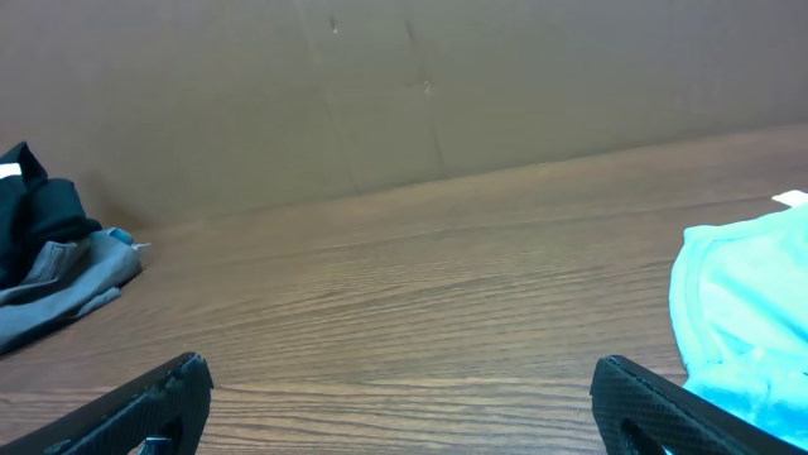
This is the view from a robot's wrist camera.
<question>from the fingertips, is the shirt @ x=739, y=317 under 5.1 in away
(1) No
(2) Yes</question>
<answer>(1) No</answer>
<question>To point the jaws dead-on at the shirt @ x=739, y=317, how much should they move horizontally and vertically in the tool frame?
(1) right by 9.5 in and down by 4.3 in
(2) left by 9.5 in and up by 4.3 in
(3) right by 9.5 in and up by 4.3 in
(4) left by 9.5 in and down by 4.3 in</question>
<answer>(1) right by 9.5 in and down by 4.3 in</answer>
